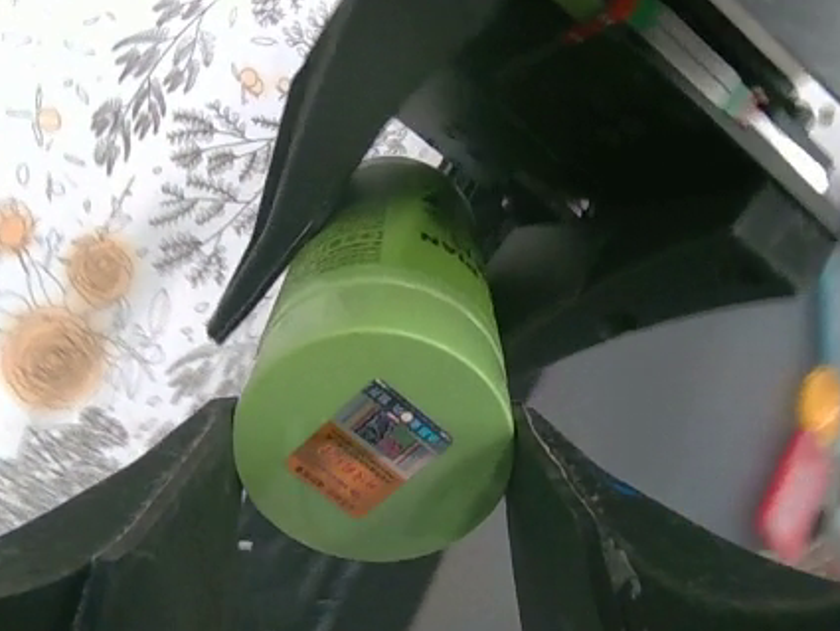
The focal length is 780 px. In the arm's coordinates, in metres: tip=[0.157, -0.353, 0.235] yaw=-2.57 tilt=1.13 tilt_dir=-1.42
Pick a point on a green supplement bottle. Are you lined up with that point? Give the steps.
Green supplement bottle: at (374, 418)
Where the gripper would land if lowered straight down: (376, 421)
Offset right in the picture: about -0.012 m
Offset up in the picture: about 0.001 m
Picture right, in the arm's axes = (cos(yaw), sin(yaw)) = (cos(-2.57), sin(-2.57)) = (-0.841, -0.541)
Picture up, in the arm's axes = (-sin(yaw), cos(yaw)) = (0.541, -0.841)
Move = offset right * picture right + offset up * picture up = -0.012 * (-0.841, -0.541) + 0.001 * (0.541, -0.841) = (0.011, 0.006) m
Goal = tip + move = (0.157, -0.353) + (0.011, 0.006) = (0.168, -0.347) m
Distance to move = sqrt(0.011^2 + 0.006^2) = 0.013 m
Lined up (within 0.02 m)? 0.013 < 0.02, so yes
